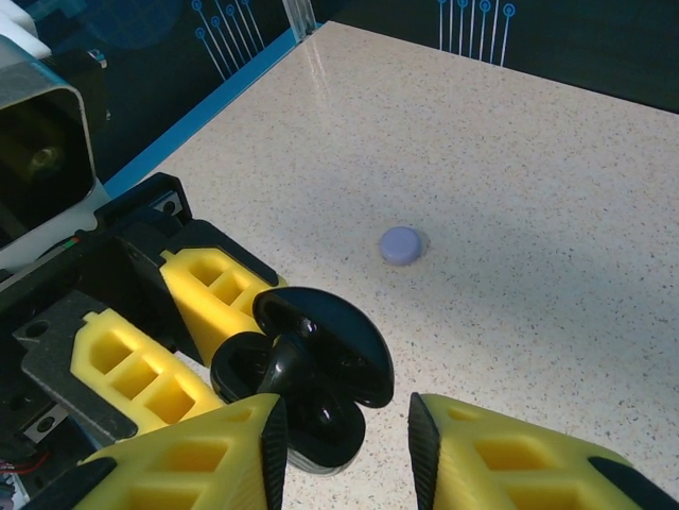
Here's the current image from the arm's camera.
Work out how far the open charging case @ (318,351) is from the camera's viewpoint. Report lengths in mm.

119 mm

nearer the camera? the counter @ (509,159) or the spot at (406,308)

the spot at (406,308)

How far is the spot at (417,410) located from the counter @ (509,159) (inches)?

20.9 in

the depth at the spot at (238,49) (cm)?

79.4 cm

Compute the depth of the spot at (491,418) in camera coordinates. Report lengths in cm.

7.5 cm

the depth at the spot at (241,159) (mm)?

658 mm

